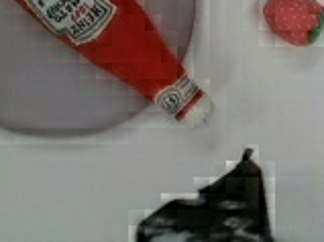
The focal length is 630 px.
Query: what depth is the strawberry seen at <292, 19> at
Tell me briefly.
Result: Around 51.7 cm.
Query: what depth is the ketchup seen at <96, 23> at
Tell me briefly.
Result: Around 49.2 cm.
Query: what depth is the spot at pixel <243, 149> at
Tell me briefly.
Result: Around 54.9 cm.
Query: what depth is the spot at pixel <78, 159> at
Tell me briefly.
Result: Around 56.9 cm.
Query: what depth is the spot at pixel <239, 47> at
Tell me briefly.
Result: Around 54.4 cm.
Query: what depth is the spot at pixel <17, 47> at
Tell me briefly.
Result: Around 55.3 cm.
